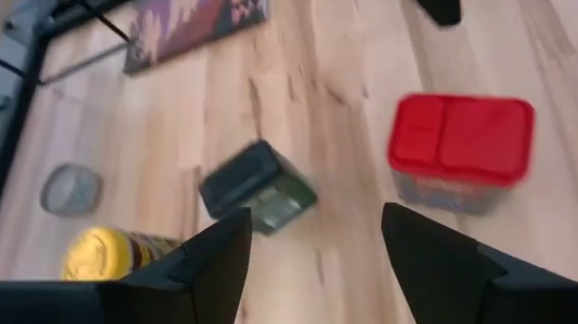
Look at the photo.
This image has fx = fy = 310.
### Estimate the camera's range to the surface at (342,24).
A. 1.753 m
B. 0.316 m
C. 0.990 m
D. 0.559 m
B

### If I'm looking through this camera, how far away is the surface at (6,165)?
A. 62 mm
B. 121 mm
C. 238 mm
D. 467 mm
D

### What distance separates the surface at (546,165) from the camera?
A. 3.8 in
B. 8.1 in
B

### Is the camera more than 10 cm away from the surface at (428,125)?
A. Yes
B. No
A

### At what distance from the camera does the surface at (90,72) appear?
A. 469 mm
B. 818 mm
A

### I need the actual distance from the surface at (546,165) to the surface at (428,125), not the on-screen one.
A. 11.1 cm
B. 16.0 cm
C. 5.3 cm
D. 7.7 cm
A

